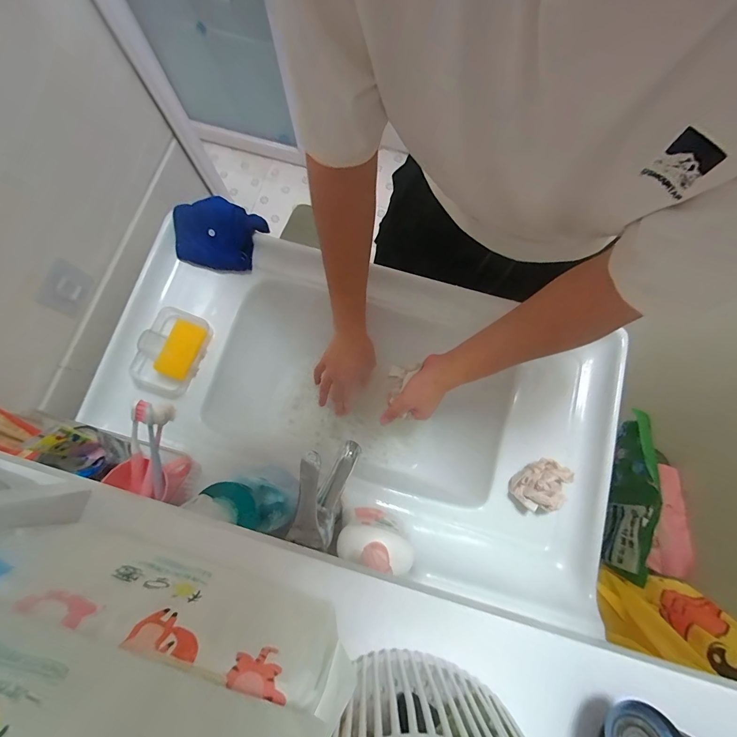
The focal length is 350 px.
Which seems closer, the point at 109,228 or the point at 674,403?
the point at 109,228

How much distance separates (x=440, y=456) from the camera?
62.9 cm

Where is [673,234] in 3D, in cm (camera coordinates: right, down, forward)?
(23.4, -10.3, 26.8)

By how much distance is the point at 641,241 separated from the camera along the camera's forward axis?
29.6 centimetres

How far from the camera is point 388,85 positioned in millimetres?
296

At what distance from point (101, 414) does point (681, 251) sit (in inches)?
28.09

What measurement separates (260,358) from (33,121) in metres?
0.398

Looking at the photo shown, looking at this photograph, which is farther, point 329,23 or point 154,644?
point 329,23

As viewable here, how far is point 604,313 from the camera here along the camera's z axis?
381 millimetres

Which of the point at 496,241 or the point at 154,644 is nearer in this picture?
the point at 154,644

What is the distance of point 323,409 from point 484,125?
1.684 ft

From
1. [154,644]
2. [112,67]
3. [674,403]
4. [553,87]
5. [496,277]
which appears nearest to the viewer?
[154,644]

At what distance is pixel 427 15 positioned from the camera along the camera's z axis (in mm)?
236

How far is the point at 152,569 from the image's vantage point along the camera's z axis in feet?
0.549

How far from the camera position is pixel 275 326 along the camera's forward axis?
0.647 metres

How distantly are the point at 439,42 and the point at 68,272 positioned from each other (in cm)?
53.3

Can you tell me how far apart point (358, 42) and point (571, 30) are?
5.88 inches

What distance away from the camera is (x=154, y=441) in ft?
1.320

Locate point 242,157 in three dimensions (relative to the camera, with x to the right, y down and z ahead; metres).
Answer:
(-0.559, -0.934, 1.549)

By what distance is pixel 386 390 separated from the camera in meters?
0.622

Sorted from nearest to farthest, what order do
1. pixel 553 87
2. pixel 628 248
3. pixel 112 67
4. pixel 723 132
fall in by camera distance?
pixel 723 132, pixel 553 87, pixel 628 248, pixel 112 67

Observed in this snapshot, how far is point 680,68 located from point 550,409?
46.2 centimetres

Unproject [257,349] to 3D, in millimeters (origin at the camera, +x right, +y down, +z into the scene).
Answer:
(-201, -34, 632)
